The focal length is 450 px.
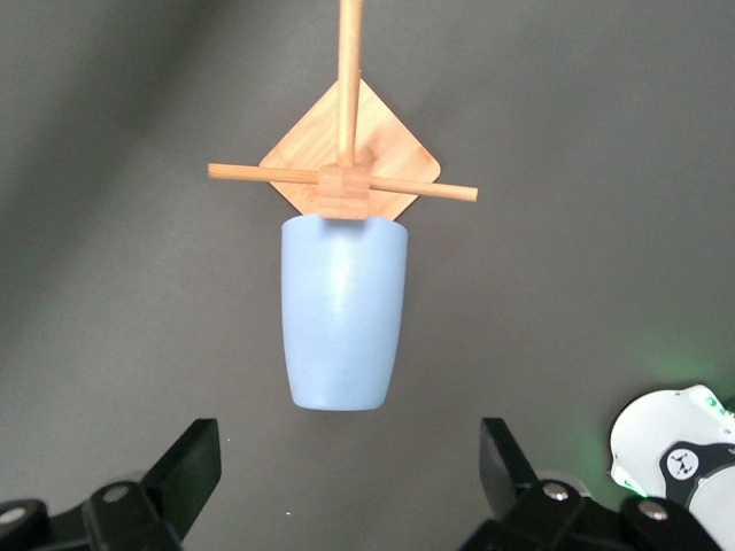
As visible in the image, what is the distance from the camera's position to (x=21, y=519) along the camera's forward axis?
0.095m

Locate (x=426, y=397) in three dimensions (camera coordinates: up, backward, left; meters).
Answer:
(-0.171, -0.631, -0.079)

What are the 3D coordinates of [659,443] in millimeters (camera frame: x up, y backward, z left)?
(-215, -567, -372)

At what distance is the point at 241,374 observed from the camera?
0.612 metres

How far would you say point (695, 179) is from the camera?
0.567 m

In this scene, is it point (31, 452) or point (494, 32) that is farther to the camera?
point (31, 452)

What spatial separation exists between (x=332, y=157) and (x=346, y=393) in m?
0.359

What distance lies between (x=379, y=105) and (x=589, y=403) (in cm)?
51.1

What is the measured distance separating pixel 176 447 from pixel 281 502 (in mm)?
614

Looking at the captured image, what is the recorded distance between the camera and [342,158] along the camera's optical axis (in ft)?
0.771

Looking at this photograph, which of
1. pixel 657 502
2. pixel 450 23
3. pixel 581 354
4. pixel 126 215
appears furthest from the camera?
pixel 581 354

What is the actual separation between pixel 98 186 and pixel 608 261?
26.01 inches

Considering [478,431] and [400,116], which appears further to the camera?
[478,431]

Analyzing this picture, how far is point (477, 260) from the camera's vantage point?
58.4 cm

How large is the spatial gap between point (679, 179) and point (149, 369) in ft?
2.443

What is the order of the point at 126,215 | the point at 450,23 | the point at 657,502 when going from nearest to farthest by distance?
the point at 657,502
the point at 450,23
the point at 126,215

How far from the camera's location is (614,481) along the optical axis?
648 millimetres

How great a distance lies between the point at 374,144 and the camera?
1.762ft

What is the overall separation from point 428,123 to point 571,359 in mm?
381

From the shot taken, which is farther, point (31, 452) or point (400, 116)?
point (31, 452)

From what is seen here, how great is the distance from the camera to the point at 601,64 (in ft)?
1.733

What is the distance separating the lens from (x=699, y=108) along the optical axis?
1.789 ft

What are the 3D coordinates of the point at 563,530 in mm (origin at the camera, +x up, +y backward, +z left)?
(-53, -91, -40)
